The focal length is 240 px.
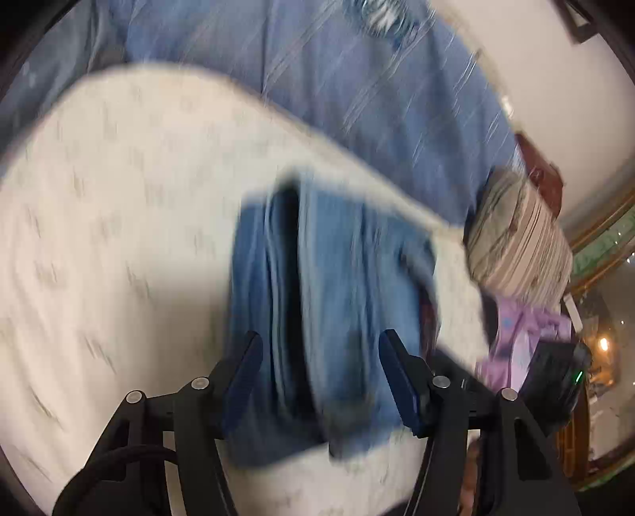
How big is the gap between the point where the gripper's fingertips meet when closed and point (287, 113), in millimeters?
366

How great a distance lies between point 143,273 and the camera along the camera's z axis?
17.6 centimetres

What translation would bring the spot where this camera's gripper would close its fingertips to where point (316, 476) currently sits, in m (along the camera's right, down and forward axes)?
(-0.004, 0.176, 0.048)

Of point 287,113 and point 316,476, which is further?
point 287,113

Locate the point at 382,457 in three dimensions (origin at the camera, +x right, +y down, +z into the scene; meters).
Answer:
(0.079, 0.243, 0.234)

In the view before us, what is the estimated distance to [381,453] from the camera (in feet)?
0.775

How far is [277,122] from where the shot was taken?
355 millimetres

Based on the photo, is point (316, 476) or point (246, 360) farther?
point (316, 476)

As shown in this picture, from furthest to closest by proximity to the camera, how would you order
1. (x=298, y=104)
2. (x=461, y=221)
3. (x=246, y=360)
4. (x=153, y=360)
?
1. (x=461, y=221)
2. (x=298, y=104)
3. (x=153, y=360)
4. (x=246, y=360)

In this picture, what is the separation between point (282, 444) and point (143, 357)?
0.414ft

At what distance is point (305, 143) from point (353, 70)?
0.168 meters

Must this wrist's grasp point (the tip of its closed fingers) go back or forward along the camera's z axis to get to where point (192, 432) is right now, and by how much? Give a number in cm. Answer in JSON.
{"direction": "back", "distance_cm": 7.9}

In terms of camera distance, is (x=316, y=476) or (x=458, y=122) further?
(x=458, y=122)

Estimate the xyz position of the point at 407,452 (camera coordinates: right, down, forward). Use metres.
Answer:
(0.126, 0.268, 0.261)

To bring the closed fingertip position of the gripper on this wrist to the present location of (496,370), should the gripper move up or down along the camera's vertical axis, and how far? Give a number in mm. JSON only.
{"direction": "down", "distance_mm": 218}

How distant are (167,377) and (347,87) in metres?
0.478

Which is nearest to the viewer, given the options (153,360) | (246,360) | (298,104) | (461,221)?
(246,360)

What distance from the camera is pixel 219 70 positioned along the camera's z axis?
0.883ft

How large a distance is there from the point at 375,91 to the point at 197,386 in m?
0.487

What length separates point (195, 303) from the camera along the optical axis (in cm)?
19.8

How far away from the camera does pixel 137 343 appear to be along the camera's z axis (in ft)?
0.487

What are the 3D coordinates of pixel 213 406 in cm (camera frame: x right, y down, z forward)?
(-3.5, 4.6, 6.6)

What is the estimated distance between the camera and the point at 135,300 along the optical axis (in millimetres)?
162

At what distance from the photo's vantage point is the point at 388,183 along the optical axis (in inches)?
18.97

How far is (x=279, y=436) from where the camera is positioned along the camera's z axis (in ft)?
0.464

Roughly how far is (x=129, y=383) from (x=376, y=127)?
20.29 inches

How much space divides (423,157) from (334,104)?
0.226 metres
